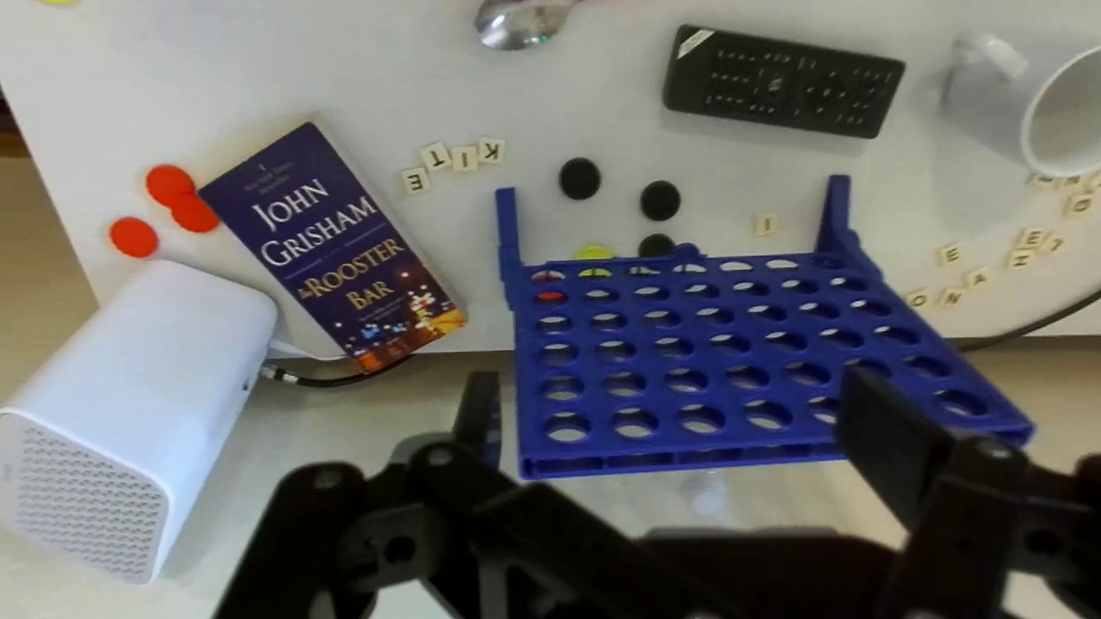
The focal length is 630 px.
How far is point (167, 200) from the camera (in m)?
0.471
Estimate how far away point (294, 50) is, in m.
0.426
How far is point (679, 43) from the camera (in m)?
0.427
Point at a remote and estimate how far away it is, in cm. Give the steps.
Location: (783, 82)
Edges: (668, 65), (891, 102)
Size in the image = √((891 − 668)² + (102 − 65)²) = 226 px
Physical size ≈ 16.4 cm
Distance = focal length × physical size ÷ size in the image = 630 × 16.4 ÷ 226 = 45.7 cm
